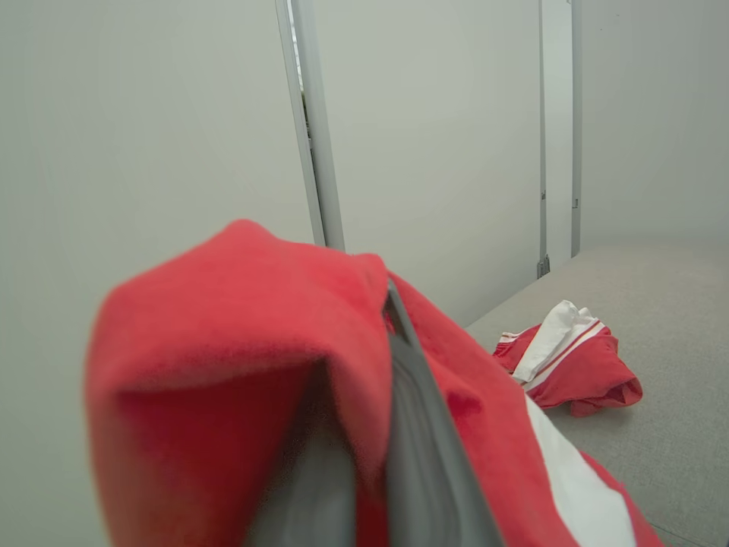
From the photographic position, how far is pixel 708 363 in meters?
0.513

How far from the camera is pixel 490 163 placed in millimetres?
1169

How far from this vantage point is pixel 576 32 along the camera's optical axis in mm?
1084

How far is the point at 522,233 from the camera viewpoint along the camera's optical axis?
1.398 m

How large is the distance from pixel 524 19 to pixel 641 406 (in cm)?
125.5

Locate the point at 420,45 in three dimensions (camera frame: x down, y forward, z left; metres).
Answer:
(-0.552, 0.872, -0.135)

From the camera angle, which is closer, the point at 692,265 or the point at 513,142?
the point at 692,265

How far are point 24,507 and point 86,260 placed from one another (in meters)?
0.351

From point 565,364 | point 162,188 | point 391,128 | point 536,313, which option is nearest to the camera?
point 565,364

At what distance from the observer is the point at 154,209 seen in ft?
1.850

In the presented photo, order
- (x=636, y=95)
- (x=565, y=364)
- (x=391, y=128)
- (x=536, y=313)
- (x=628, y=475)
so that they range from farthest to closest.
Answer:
(x=636, y=95)
(x=391, y=128)
(x=536, y=313)
(x=565, y=364)
(x=628, y=475)

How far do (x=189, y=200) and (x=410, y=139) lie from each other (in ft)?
1.792

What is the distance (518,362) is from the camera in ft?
1.644

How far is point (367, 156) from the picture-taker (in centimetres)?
82.5

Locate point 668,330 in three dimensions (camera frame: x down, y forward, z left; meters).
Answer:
(0.099, 0.615, -0.527)

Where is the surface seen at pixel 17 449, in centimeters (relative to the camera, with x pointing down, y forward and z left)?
(23.5, 49.4, 46.3)

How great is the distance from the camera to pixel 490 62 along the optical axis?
1.082m

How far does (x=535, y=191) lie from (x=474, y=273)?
19.42 inches

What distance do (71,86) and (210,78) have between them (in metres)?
0.189

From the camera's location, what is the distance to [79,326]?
522 millimetres

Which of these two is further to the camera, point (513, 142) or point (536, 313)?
point (513, 142)

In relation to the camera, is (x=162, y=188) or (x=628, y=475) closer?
(x=628, y=475)

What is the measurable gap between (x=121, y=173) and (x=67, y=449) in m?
0.401
